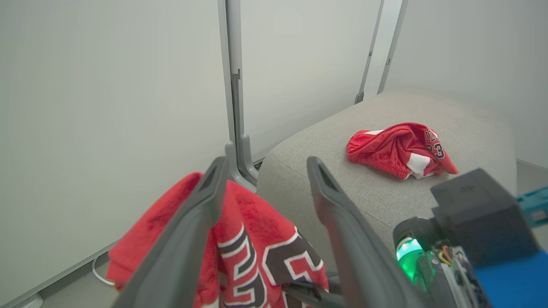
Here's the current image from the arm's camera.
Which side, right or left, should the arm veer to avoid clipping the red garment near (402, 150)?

Left.

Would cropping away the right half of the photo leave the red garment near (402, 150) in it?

No.

